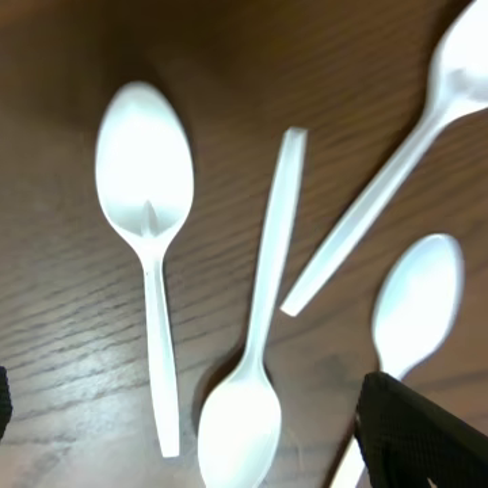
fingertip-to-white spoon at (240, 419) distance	4.6 inches
